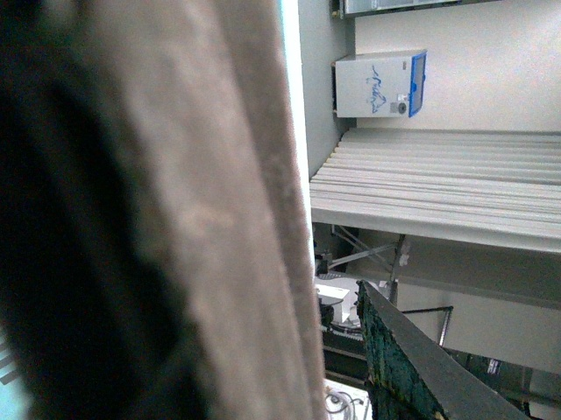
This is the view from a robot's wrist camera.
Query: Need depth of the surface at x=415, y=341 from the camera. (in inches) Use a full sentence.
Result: The surface at x=415, y=341 lies at roughly 2.9 inches from the camera.
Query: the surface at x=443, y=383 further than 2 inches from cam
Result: Yes
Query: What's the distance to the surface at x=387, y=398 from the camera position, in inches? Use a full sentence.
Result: The camera sees the surface at x=387, y=398 at a depth of 3.0 inches.
